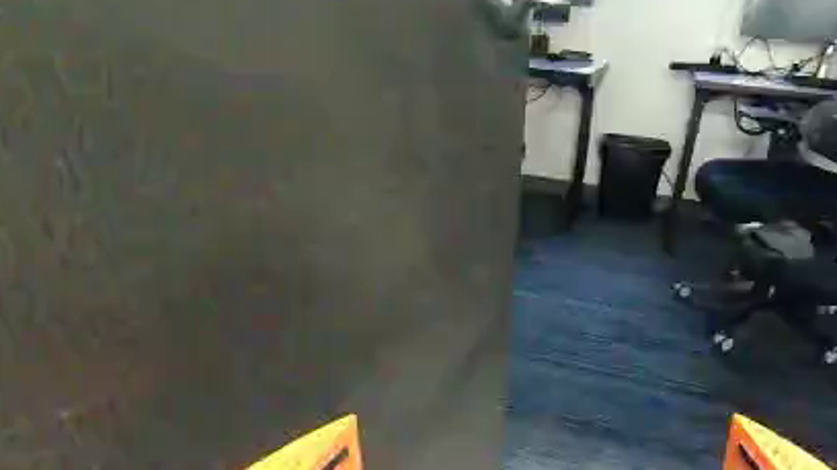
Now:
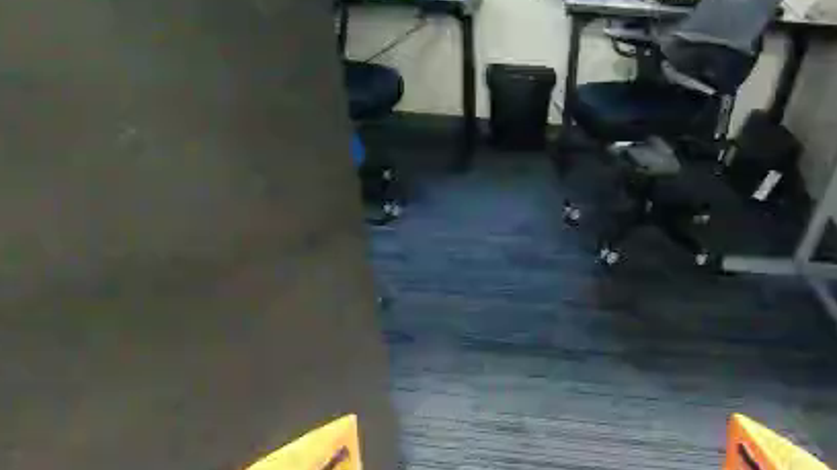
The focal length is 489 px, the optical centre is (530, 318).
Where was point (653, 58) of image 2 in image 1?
[788, 138]
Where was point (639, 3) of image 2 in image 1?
[769, 83]
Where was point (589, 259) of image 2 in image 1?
[700, 343]
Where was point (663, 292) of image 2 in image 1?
[787, 390]
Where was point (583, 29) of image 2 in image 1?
[705, 106]
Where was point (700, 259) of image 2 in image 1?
[830, 357]
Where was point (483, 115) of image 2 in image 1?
[591, 182]
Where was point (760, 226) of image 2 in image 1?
out of view
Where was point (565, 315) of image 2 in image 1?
[675, 404]
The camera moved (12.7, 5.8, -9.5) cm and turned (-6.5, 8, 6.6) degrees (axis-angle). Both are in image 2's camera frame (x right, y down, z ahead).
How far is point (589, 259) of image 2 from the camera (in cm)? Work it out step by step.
In image 1: (700, 343)
Lens distortion: small
With the camera's turn undone = (700, 343) rotated by (6.5, -8, -6.6) degrees = (626, 272)
Parallax in x = 626 − 589 = 37 px
Pixels from centre = 626 − 530 = 96 px
Depth = (focal length × move right − pixels from centre × move ahead) ÷ parallax = (489 × 12.7 − 96 × (-9.5)) ÷ 37 = (6210.3 − (-912)) ÷ 37 = 7122.3 ÷ 37 = 192.5 cm
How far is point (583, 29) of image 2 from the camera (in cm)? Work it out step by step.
In image 1: (705, 106)
Lens distortion: small
With the camera's turn undone = (705, 106) rotated by (6.5, -8, -6.6) degrees = (610, 30)
Parallax in x = 610 − 583 = 27 px
Pixels from centre = 610 − 530 = 80 px
Depth = (focal length × move right − pixels from centre × move ahead) ÷ parallax = (489 × 12.7 − 80 × (-9.5)) ÷ 27 = (6210.3 − (-760)) ÷ 27 = 6970.3 ÷ 27 = 258.2 cm
